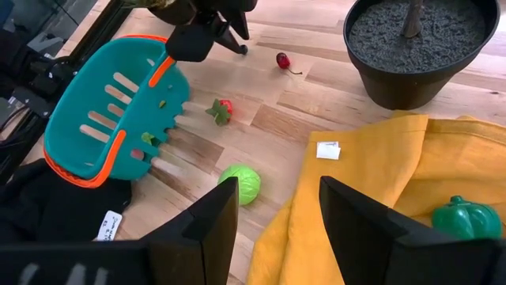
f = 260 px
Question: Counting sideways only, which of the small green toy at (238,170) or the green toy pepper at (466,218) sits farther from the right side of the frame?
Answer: the small green toy

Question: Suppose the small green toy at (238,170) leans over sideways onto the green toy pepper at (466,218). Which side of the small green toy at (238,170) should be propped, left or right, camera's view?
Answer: right

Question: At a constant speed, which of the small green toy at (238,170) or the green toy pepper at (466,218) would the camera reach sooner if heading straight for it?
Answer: the green toy pepper

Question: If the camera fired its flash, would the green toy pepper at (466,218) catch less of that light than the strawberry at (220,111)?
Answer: no

